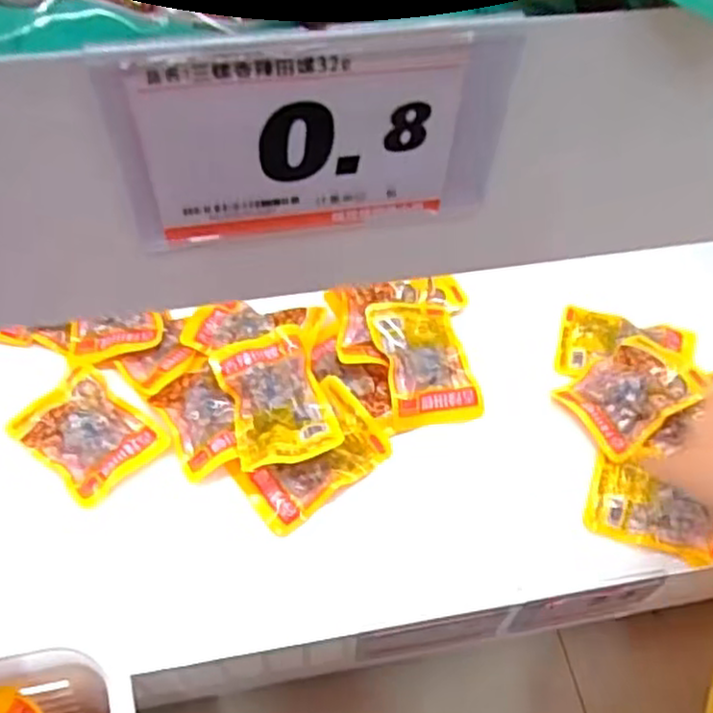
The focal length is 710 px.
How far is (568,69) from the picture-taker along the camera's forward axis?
0.604 feet

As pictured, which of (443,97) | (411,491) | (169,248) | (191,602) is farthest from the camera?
(411,491)

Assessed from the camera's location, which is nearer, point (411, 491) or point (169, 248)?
point (169, 248)

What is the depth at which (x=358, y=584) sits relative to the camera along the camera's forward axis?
0.533 m

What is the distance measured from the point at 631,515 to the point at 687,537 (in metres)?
0.041

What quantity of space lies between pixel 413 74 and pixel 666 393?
495 mm

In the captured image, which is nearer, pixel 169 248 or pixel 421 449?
pixel 169 248

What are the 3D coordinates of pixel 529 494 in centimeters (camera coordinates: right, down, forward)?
(13.9, 11.1, 57.2)

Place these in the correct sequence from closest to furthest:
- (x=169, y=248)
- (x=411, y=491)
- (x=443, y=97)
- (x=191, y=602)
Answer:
(x=443, y=97) < (x=169, y=248) < (x=191, y=602) < (x=411, y=491)

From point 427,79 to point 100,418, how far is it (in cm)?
46.7

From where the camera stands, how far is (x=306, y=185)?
0.197 meters

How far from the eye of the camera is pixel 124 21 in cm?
17.1

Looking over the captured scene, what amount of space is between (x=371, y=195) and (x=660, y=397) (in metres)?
0.467

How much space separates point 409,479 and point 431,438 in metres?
0.042

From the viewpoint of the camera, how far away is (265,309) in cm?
65.6

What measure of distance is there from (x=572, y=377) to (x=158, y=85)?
1.748 feet

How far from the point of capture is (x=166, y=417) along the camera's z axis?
0.577 m

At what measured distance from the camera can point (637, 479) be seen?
1.854 feet

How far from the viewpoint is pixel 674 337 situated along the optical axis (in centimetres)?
64.9

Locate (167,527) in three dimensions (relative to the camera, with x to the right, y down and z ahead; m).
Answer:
(-0.145, 0.131, 0.546)

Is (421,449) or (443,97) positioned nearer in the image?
(443,97)

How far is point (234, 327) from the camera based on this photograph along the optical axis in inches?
24.59

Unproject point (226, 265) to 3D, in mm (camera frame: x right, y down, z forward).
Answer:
(-40, -28, 218)
